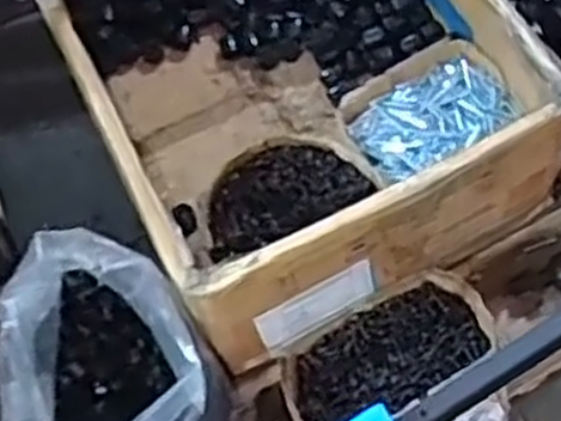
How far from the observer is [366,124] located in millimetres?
883

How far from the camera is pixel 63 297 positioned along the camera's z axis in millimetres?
774

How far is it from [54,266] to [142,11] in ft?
1.165

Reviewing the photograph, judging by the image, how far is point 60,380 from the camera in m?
0.795

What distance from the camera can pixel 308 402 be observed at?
80.8 centimetres

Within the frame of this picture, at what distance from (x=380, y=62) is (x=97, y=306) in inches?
14.34

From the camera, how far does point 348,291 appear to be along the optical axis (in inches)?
31.53

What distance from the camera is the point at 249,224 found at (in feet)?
2.781

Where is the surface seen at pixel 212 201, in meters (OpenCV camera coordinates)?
(-0.055, -0.010, 0.853)

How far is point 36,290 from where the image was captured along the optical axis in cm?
75.3

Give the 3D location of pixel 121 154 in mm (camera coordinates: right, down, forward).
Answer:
(-116, -44, 756)

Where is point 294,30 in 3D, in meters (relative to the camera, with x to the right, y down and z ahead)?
(0.016, -0.189, 0.999)

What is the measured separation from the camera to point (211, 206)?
2.797 ft

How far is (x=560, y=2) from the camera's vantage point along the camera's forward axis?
898mm
